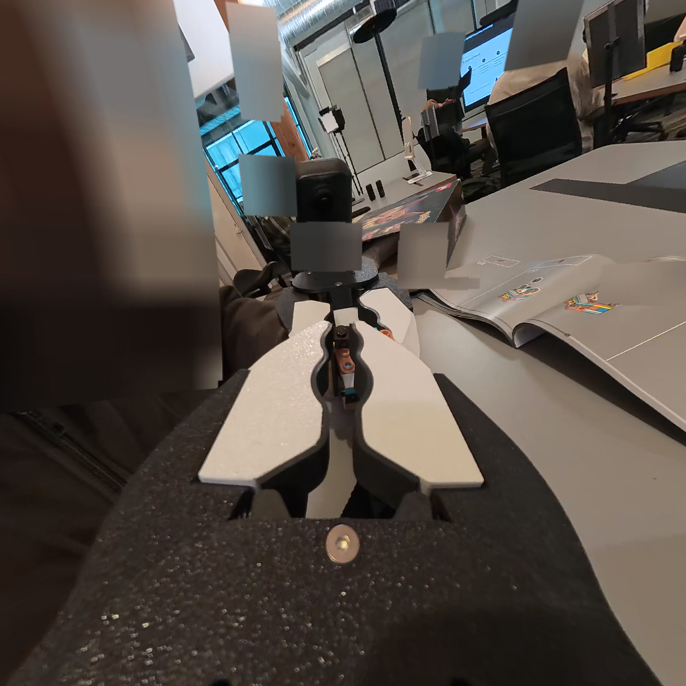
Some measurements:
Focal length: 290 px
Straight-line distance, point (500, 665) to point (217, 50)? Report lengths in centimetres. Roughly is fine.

488 cm

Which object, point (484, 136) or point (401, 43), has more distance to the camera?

point (401, 43)

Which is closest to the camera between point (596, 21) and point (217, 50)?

point (596, 21)

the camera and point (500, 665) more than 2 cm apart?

yep

